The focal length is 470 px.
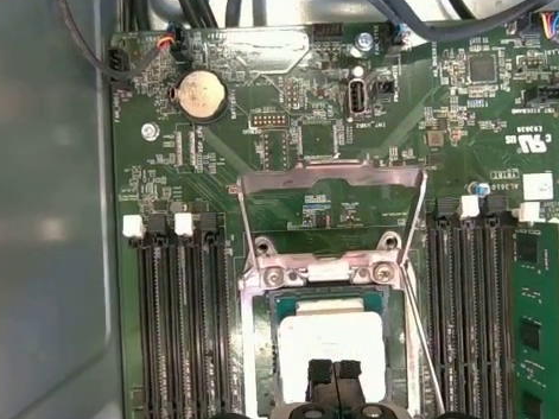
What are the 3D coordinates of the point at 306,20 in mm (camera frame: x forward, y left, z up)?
(217, -13, 88)

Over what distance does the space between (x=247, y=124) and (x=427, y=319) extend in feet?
0.380

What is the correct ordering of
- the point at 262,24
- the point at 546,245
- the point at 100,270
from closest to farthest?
the point at 546,245 < the point at 100,270 < the point at 262,24

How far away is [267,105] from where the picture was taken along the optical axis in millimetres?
205

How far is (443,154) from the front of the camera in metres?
0.202

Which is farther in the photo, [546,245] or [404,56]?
[404,56]

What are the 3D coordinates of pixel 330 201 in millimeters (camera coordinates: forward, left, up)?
(204, -22, 4)

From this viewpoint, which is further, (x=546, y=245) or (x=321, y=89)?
(x=321, y=89)

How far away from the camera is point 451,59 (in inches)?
7.92

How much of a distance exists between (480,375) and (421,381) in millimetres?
25

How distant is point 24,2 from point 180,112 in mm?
72

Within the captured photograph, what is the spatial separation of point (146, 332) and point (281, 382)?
62 millimetres

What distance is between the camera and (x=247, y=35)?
0.673ft

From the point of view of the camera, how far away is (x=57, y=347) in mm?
163

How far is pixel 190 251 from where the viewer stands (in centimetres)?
20.3

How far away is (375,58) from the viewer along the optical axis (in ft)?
0.665

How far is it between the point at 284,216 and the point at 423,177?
6.3 cm

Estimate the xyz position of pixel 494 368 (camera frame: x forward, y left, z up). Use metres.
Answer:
(0.199, -0.093, -0.069)

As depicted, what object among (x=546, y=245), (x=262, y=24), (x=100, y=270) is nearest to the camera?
(x=546, y=245)

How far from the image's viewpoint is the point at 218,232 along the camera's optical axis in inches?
7.99

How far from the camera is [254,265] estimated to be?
20.4cm

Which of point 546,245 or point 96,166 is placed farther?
point 96,166

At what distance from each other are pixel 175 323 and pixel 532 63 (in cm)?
19.3
